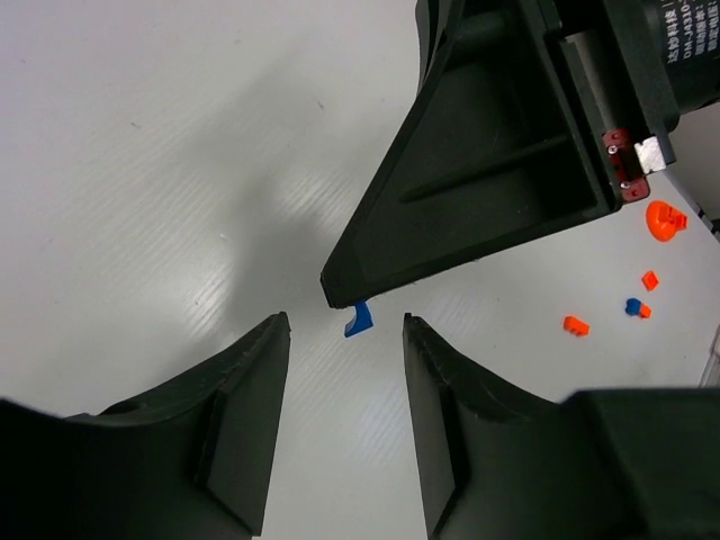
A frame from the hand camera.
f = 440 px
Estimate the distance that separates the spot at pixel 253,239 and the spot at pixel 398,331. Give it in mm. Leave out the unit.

130

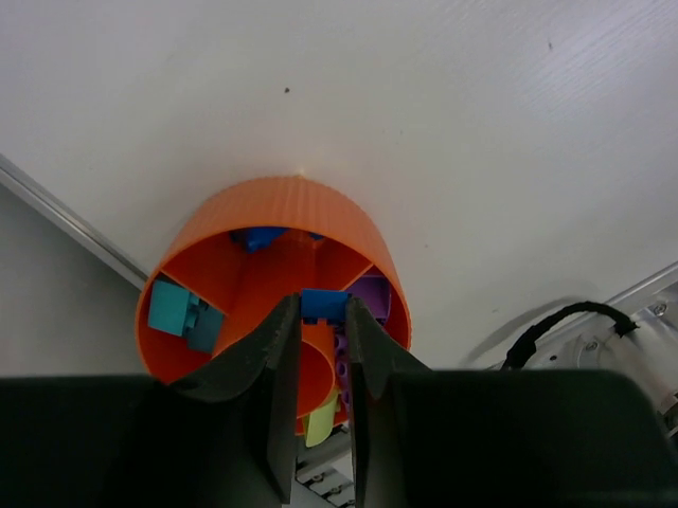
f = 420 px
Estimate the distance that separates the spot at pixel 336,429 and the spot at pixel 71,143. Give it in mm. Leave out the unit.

326

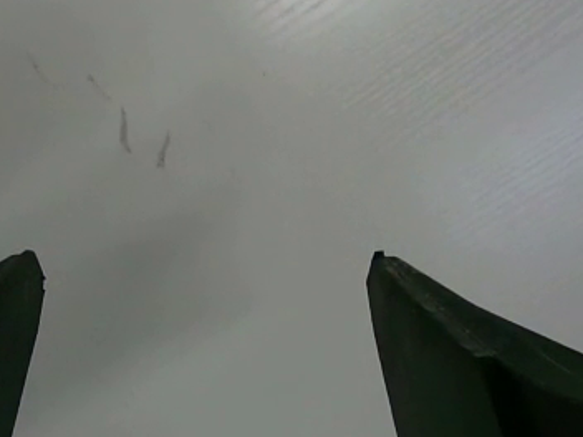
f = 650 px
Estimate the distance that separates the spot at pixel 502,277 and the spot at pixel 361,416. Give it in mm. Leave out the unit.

87

